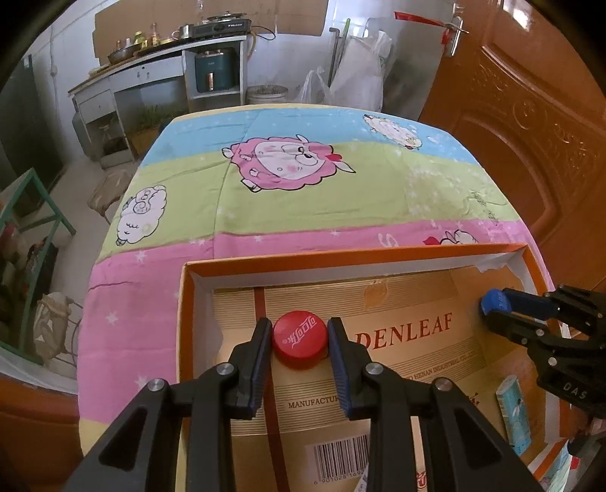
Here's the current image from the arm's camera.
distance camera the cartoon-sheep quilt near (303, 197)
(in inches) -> about 7.6in
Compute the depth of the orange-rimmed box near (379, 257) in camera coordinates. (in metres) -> about 0.132m
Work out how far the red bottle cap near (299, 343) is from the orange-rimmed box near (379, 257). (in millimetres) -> about 67mm
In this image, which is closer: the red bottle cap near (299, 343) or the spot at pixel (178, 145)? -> the red bottle cap near (299, 343)
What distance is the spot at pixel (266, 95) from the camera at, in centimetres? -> about 119.5cm
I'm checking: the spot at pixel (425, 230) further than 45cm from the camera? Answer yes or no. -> no
